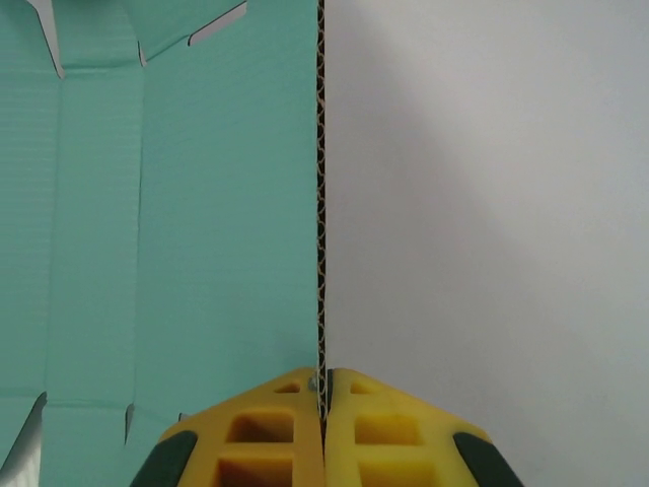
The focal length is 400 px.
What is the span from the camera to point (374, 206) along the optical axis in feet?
0.808

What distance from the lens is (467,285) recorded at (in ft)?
0.768

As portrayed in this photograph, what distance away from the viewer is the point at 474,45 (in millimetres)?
325

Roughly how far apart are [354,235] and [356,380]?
0.511 ft

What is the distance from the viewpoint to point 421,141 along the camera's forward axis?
0.897 ft

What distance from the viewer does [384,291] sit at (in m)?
0.224

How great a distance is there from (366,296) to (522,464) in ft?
0.376

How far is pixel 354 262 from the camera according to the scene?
0.229 m

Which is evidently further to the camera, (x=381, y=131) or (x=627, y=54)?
(x=627, y=54)

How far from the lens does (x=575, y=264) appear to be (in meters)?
0.252

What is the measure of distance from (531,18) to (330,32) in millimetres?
192

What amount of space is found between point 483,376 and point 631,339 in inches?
4.05

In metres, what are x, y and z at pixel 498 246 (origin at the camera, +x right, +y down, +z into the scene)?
(0.108, 0.002, 0.249)

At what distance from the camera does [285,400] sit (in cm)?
7.6

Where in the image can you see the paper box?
[203, 224]

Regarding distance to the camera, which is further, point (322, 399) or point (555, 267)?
point (555, 267)

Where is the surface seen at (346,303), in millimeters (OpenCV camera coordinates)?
(11, 33, 218)

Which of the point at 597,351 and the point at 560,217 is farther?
the point at 560,217
